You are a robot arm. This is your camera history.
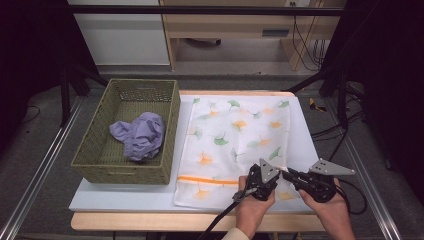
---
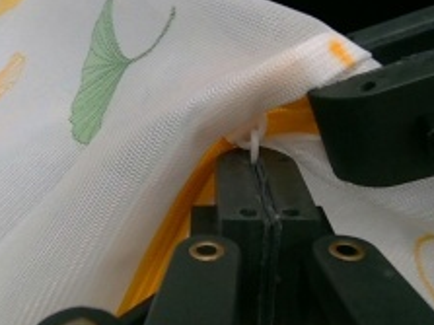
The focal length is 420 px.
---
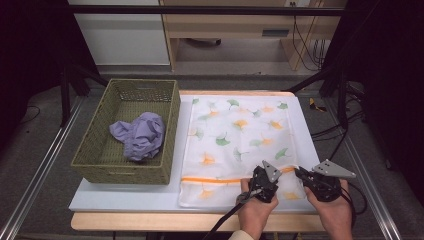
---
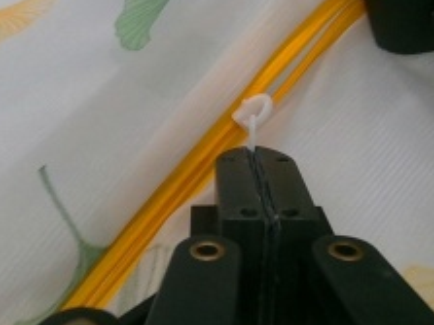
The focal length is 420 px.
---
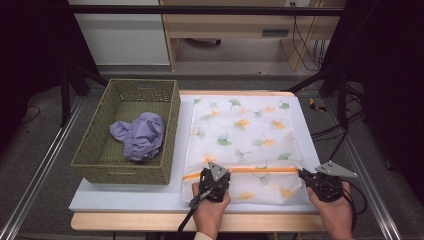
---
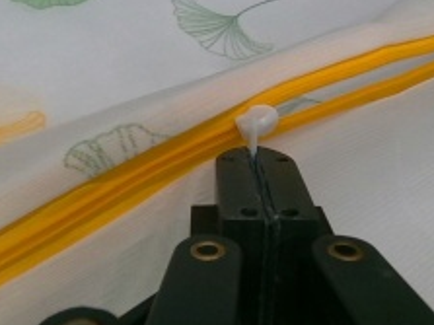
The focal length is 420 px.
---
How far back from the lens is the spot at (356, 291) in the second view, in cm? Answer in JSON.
{"value_cm": 6.1}
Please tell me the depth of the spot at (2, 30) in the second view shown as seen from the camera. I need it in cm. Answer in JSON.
{"value_cm": 26.6}
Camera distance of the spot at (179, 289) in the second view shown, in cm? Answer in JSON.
{"value_cm": 6.3}
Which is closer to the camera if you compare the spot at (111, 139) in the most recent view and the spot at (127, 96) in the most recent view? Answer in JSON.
{"value": "spot at (111, 139) in the most recent view"}
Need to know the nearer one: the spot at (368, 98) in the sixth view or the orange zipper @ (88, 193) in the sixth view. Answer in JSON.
{"value": "orange zipper @ (88, 193) in the sixth view"}
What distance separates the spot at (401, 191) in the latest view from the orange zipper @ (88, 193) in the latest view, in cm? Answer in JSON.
{"value_cm": 10.9}
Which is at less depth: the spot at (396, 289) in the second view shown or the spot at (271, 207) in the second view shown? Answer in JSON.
{"value": "spot at (396, 289) in the second view shown"}
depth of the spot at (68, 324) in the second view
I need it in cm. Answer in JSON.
{"value_cm": 6.0}
